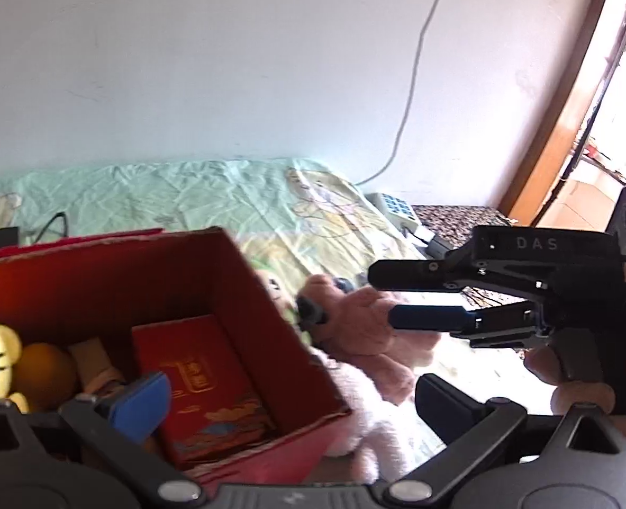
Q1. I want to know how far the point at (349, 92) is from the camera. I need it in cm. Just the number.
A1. 82.2

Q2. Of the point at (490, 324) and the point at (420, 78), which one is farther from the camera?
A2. point at (420, 78)

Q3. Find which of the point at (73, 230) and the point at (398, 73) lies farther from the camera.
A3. point at (398, 73)

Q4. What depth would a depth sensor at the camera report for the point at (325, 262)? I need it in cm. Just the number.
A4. 57.8

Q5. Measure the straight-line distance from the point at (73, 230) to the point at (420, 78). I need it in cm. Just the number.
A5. 83.9

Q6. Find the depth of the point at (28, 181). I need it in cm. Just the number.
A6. 52.9

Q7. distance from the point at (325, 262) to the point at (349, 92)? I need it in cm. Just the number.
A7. 44.9

